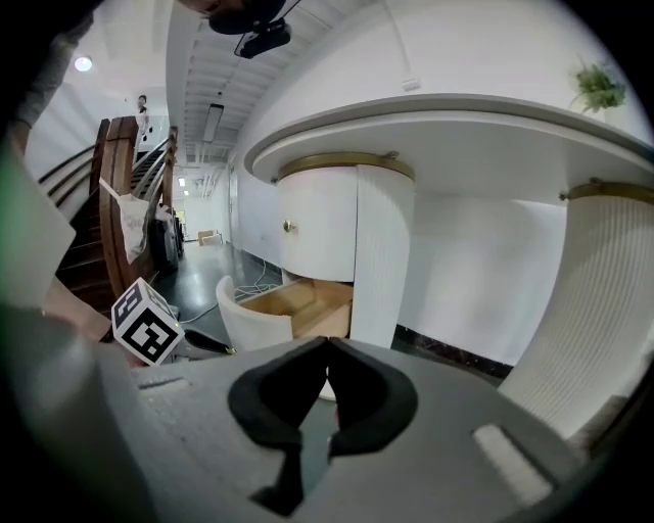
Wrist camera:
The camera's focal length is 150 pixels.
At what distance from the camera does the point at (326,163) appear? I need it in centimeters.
I'd say 26.2 cm.
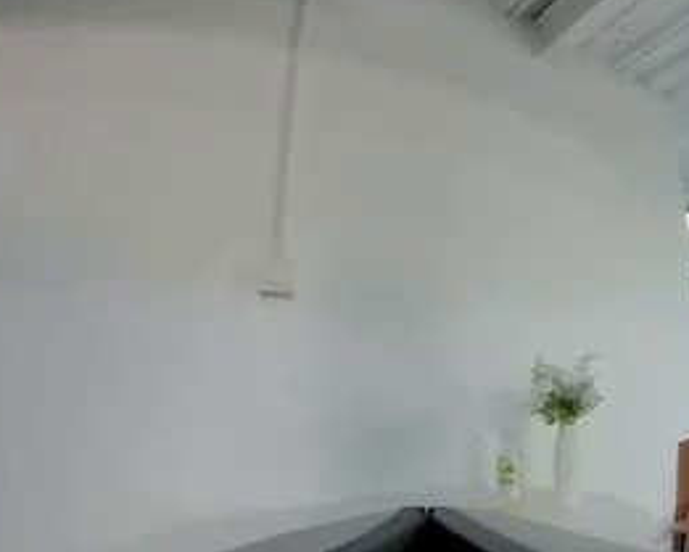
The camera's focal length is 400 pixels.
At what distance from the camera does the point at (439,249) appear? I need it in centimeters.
I'd say 117.2 cm.
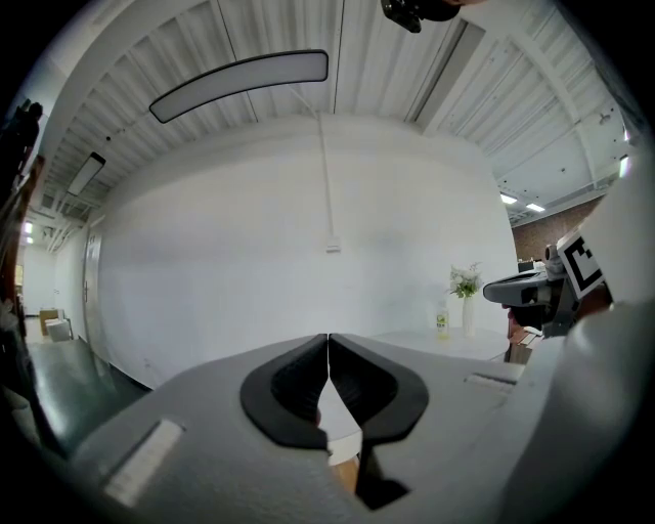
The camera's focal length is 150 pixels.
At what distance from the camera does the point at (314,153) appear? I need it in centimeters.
I'd say 103.3 cm.
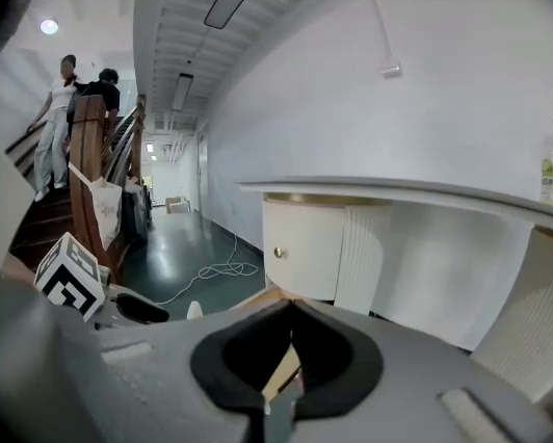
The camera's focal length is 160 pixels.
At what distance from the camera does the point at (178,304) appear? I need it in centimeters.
I'd say 94.9 cm.
